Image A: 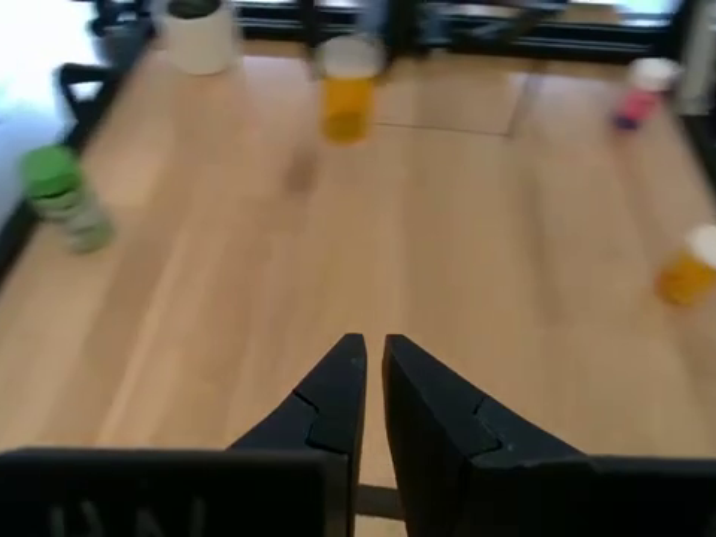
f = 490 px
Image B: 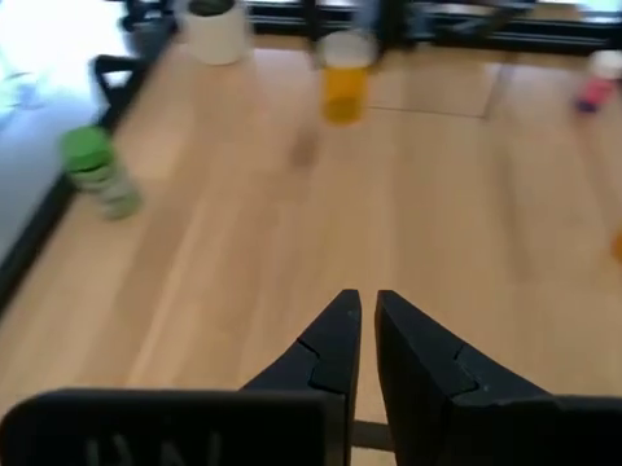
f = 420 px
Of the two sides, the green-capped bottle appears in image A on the left.
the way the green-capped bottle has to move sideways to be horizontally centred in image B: right.
